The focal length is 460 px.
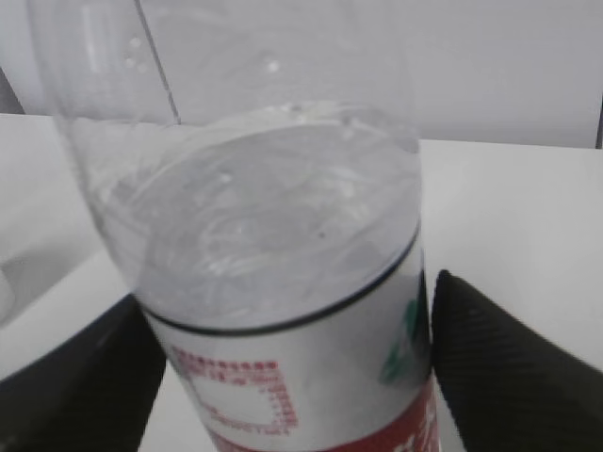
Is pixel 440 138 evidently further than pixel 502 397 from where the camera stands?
Yes

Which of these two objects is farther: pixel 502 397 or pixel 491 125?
pixel 491 125

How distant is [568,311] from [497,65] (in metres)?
0.192

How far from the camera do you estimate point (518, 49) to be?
12.64 inches

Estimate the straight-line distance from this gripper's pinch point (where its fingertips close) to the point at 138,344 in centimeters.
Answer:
4.0

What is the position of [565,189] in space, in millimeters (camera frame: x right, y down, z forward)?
(163, -12, 289)

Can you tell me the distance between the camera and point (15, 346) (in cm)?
27.4

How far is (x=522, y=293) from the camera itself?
0.229 metres

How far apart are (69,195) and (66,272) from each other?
5.21 inches

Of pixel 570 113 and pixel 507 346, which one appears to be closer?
pixel 507 346

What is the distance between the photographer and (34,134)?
61.4cm

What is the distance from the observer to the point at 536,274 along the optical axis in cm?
23.8

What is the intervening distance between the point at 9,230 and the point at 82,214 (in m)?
0.066

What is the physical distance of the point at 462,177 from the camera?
32.5 centimetres

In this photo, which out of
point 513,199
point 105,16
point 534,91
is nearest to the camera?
point 513,199

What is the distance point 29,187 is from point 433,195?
39.7 centimetres

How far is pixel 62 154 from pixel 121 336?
0.503 meters

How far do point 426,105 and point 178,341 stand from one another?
33.5cm

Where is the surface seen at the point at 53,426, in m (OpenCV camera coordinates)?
(-0.036, 0.031, 0.067)

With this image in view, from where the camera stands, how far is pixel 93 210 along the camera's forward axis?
1.258 ft

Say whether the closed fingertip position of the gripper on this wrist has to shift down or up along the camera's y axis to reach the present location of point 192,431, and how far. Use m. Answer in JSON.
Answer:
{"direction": "down", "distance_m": 0.072}

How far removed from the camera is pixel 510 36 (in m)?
0.319

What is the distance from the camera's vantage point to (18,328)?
28.8 cm

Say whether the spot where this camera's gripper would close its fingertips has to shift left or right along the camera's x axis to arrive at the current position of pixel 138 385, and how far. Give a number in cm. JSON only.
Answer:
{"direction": "left", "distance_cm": 3.4}

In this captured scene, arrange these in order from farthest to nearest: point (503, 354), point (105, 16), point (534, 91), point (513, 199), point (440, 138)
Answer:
point (105, 16)
point (440, 138)
point (534, 91)
point (513, 199)
point (503, 354)

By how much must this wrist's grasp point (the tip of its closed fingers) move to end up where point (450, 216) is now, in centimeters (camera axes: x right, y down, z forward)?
(9.4, -2.1, 17.0)

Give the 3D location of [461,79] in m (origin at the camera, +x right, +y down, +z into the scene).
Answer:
(0.119, -0.098, 0.352)
